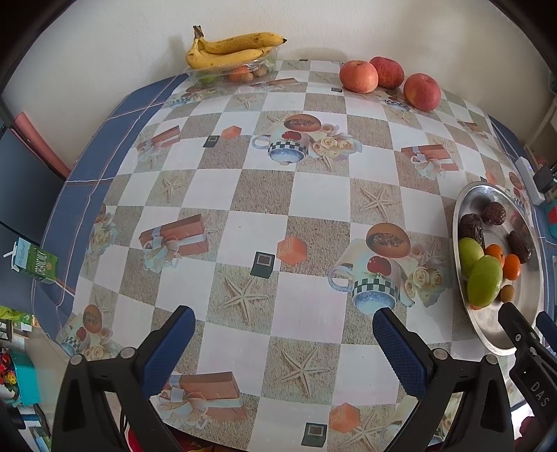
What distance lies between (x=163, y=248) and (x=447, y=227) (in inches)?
13.35

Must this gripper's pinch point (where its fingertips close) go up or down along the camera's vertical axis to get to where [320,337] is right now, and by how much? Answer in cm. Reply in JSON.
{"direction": "down", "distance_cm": 4.8}

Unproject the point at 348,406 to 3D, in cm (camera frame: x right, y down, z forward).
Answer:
(6.0, 14.8, 14.7)

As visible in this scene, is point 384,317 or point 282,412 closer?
point 384,317

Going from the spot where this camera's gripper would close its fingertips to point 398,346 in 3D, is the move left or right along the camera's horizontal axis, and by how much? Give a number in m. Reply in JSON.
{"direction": "right", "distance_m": 0.052}

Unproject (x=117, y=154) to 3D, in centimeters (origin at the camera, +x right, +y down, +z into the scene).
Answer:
(-32.0, -17.6, 29.8)

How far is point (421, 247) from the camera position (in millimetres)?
198

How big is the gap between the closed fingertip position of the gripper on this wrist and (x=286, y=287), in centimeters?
6.5

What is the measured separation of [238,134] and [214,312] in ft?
0.768

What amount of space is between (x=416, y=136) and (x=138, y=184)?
425mm

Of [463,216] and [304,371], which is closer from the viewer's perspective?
[304,371]

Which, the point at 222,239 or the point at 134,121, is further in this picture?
the point at 134,121

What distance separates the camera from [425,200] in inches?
8.54

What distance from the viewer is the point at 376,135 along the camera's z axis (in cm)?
25.1

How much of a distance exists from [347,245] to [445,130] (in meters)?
0.301

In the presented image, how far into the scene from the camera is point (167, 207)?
0.238 meters

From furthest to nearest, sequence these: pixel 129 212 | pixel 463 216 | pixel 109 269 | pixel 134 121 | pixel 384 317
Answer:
pixel 134 121 > pixel 129 212 > pixel 109 269 > pixel 463 216 > pixel 384 317

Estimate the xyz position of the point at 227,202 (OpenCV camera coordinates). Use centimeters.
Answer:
(-6.2, -4.7, 23.3)

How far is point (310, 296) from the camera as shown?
19.0cm

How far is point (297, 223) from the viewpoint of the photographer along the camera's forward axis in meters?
0.218

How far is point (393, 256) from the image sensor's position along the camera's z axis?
0.197m

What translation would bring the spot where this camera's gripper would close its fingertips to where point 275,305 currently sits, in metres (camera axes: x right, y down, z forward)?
(-0.006, 0.021, 0.060)

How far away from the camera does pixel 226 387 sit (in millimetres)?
163

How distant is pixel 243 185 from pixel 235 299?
12.9 centimetres

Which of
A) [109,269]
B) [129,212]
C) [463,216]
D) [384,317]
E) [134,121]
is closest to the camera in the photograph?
[384,317]

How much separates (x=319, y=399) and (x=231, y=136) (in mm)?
331

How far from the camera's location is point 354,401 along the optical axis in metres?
0.149
